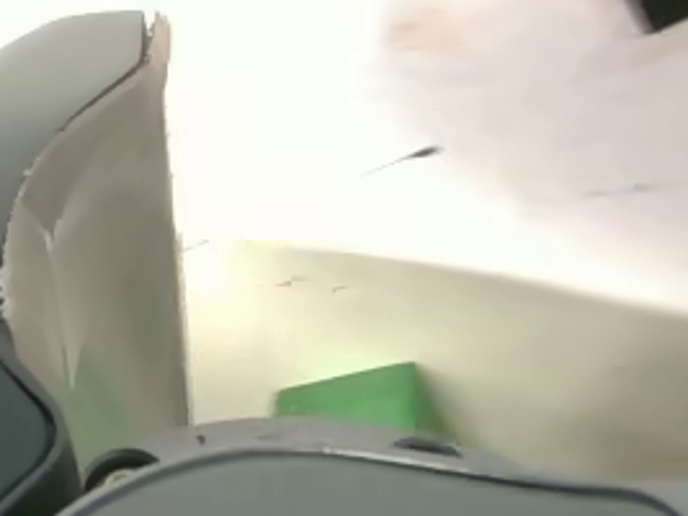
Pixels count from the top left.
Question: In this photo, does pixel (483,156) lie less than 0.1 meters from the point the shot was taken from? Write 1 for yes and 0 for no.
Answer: 0

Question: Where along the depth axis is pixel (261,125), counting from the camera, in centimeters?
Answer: Roughly 23.4 centimeters

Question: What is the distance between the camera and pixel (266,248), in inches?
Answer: Roughly 10.1 inches

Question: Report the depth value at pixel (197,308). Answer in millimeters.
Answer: Roughly 273 millimeters

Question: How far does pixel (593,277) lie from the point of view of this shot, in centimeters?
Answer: Roughly 25.3 centimeters

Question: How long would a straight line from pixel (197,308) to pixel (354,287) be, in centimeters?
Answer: Roughly 4.3 centimeters

